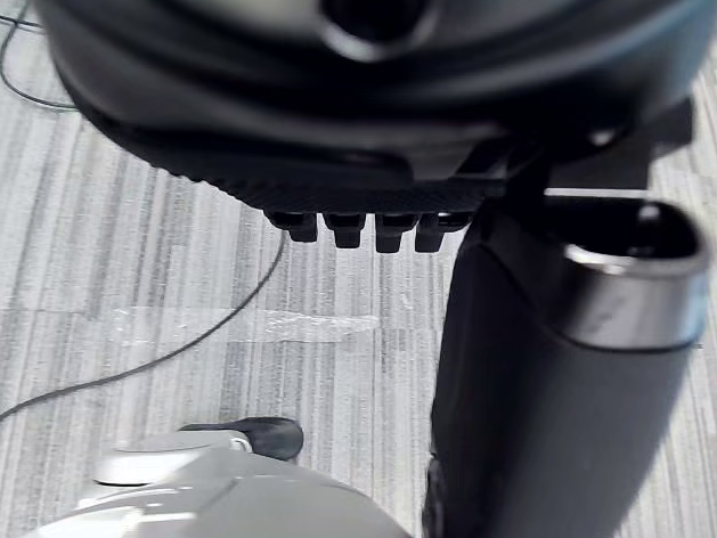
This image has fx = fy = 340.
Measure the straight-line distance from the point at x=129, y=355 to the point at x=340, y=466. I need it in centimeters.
roughly 38.1 centimeters
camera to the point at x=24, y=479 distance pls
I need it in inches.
roughly 19.2 inches
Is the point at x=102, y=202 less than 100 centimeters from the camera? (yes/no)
yes
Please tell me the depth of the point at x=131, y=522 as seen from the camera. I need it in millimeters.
roughly 141 millimeters
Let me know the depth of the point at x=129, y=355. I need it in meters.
roughly 0.537 meters
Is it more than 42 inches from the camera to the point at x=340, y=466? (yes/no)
no
